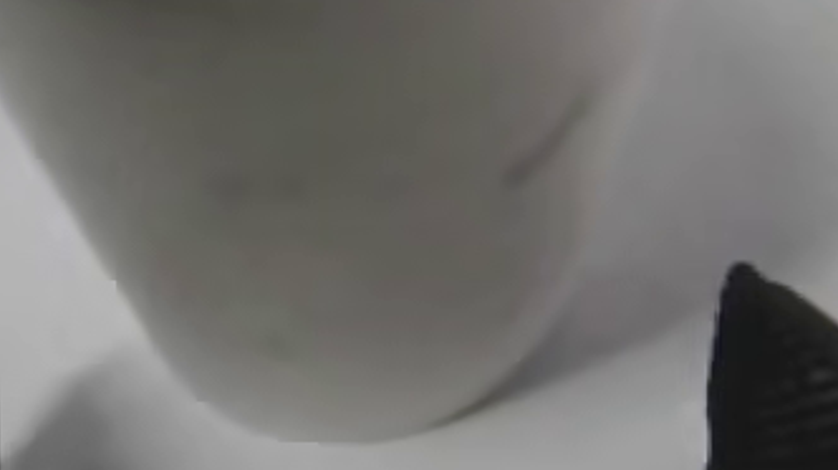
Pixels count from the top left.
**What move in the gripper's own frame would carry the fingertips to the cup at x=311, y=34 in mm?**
left 3 mm, then up 47 mm, then back 29 mm

